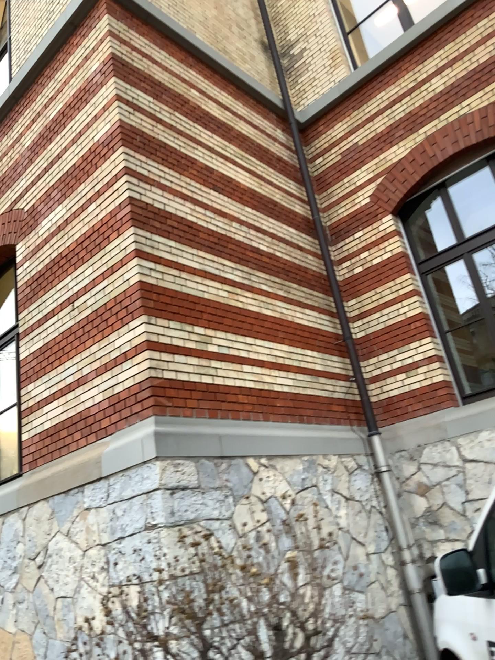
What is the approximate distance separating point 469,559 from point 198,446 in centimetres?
193

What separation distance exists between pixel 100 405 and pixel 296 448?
1667 mm

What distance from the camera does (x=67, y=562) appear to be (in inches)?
154

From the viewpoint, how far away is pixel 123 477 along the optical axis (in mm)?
3750

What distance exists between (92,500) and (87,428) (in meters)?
0.65

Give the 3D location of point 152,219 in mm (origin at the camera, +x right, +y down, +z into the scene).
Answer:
(-779, -860, 4516)

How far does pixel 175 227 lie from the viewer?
467cm

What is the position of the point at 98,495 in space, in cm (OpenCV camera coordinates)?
(-105, 121, 385)

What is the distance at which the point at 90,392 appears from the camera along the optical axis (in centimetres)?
438

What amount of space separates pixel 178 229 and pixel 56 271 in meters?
1.20

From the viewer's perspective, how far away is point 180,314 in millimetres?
4438

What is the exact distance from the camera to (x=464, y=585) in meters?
2.61

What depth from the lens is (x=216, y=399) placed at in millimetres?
4422

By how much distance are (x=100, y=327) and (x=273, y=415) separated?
64.8 inches

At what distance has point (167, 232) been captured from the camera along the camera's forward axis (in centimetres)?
457

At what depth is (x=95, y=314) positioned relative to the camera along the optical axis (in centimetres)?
450

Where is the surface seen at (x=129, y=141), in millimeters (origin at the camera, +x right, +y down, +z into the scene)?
(-1042, -1610, 4848)
